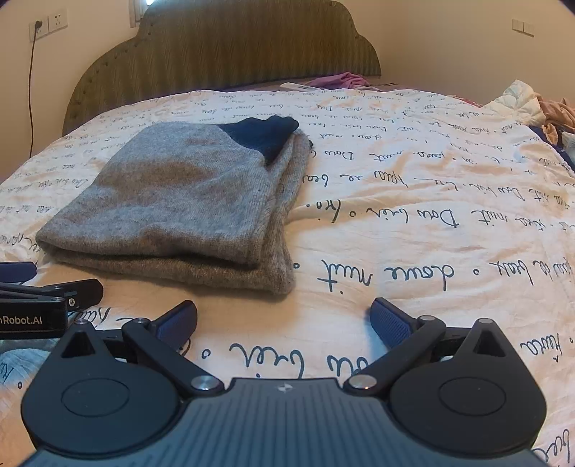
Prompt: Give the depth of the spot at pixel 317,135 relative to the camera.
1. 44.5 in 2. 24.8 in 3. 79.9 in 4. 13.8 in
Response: 4. 13.8 in

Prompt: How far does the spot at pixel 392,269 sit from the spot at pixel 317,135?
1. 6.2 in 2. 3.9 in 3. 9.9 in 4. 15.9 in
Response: 3. 9.9 in

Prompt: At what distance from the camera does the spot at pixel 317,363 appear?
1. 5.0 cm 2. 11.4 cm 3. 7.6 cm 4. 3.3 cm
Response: 2. 11.4 cm

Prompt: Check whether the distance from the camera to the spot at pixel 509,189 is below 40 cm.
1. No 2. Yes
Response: 2. Yes

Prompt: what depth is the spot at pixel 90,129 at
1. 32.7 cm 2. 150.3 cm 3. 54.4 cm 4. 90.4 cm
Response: 3. 54.4 cm

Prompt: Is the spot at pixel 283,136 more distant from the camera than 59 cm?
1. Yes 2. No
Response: 2. No

